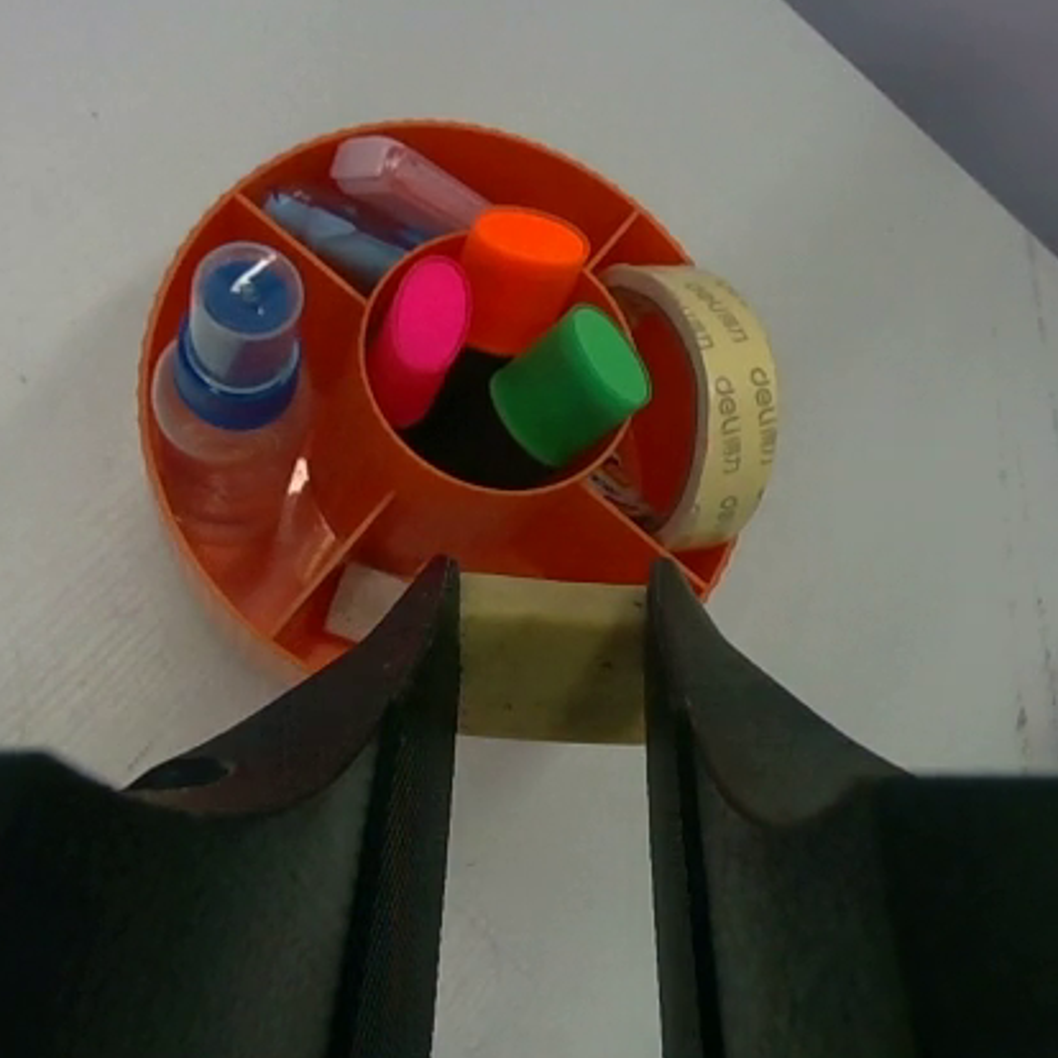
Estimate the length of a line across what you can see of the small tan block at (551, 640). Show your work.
Real size ≈ 2.4 cm
Edges: (548, 739), (553, 581)
Size in pixels = √((553 − 548)² + (739 − 581)²) = 158 px
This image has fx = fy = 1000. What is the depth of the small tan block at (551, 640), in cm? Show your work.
Distance = focal length × real size / size in pixels = 1000 × 2.4 / 158 = 15.2 cm
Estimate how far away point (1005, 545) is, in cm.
40.7
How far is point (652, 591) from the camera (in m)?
0.131
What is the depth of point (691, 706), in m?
0.091
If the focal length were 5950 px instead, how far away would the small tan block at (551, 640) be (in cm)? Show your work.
Distance = focal length × real size / size in pixels = 5950 × 2.4 / 158 = 90.4 cm
